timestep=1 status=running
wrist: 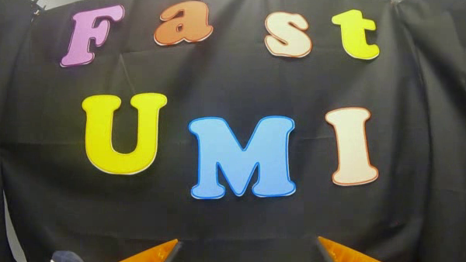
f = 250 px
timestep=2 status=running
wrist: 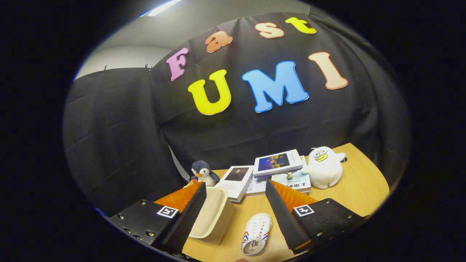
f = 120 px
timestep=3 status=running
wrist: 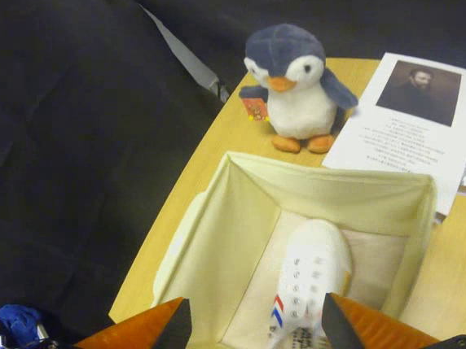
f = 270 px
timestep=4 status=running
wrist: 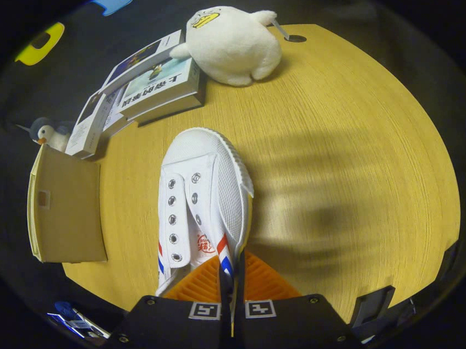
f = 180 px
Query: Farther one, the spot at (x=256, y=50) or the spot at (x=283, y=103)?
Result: The spot at (x=283, y=103)
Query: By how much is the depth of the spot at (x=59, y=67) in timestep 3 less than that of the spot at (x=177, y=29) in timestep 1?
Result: 38.6cm
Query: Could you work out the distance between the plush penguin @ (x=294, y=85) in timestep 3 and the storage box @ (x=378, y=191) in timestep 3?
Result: Approximately 19.2cm
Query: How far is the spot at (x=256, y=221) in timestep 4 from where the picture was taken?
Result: Approximately 20.4cm
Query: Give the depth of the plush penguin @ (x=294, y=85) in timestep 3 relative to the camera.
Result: Approximately 31.4cm
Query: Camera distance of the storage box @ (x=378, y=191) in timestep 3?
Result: Approximately 19.5cm
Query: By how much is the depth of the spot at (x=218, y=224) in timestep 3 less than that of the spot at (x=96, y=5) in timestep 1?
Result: 76.7cm
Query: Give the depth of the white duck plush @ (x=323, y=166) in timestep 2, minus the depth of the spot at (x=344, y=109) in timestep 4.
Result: 13.9cm
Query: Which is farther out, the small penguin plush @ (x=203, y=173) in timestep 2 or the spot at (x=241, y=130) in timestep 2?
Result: The spot at (x=241, y=130) in timestep 2
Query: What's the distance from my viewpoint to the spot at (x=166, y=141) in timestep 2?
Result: Approximately 114.3cm
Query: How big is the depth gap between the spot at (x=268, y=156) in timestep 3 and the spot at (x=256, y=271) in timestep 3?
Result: Approximately 12.1cm
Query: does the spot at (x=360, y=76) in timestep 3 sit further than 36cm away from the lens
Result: Yes
